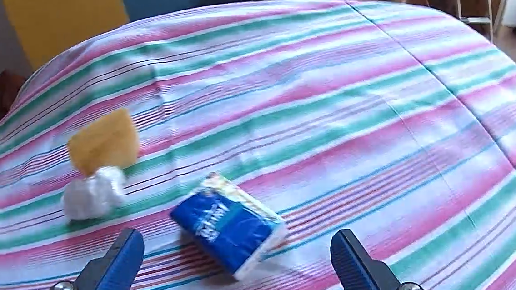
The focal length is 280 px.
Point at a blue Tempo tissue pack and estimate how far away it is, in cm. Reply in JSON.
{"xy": [232, 225], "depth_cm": 19.2}
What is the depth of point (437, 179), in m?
0.202
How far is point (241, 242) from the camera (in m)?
0.183
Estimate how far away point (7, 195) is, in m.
0.287
